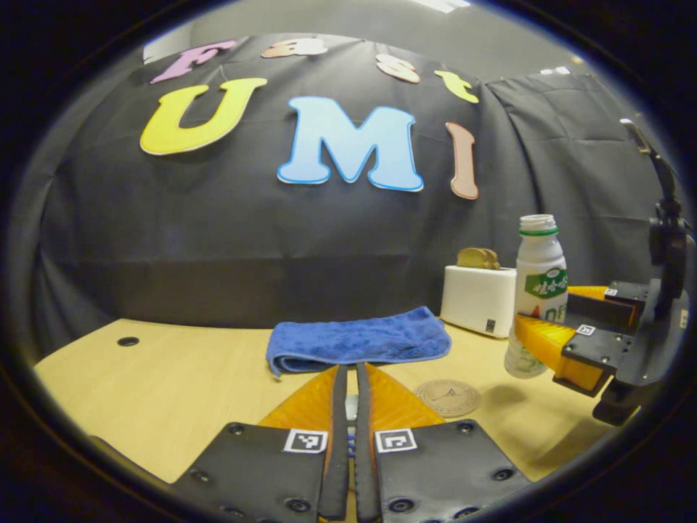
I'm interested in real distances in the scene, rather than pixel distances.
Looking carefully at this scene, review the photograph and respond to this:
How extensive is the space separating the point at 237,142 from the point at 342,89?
38.7cm

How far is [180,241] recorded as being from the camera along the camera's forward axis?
0.492 metres

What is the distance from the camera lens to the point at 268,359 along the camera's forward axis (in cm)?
35.7

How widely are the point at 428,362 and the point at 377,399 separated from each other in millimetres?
342

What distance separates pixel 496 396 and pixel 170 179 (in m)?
0.863

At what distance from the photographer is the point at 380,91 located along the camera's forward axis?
588 mm

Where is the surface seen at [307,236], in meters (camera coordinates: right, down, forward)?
(-0.104, -0.072, 0.584)

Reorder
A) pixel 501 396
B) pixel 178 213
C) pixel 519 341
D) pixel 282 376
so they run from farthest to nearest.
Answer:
pixel 178 213, pixel 282 376, pixel 501 396, pixel 519 341

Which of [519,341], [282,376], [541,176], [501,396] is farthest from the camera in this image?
[541,176]

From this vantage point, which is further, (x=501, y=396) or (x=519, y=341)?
(x=501, y=396)

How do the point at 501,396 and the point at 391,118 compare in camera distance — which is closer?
the point at 501,396

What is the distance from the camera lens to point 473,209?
68.3 cm

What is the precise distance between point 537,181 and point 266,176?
2.903 feet

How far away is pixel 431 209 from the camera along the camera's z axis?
65.3 cm

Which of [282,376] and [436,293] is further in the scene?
[436,293]

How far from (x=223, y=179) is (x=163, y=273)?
32.7 centimetres

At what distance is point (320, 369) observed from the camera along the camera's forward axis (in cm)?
36.9

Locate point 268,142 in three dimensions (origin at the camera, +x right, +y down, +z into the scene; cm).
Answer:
(-21.7, -36.7, 53.2)

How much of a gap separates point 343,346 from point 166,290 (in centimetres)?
50.1

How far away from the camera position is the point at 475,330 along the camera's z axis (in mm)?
488

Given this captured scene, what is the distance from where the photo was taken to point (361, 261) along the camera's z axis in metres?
0.624

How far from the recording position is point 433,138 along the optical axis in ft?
2.075

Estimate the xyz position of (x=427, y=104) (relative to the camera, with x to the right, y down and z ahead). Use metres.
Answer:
(0.275, -0.637, 0.622)
